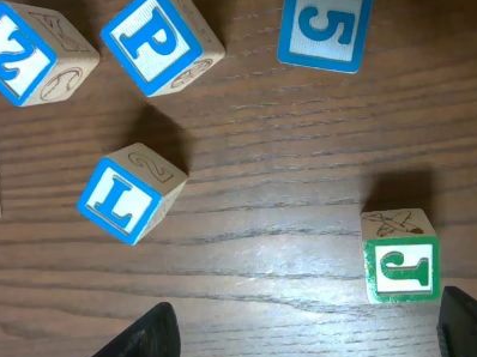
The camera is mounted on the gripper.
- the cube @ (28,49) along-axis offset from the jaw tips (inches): 3.3
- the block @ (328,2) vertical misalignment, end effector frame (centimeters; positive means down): -7.3
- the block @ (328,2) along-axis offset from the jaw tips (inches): 3.0
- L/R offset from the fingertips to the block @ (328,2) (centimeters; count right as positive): 1.1
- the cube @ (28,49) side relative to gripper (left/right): left
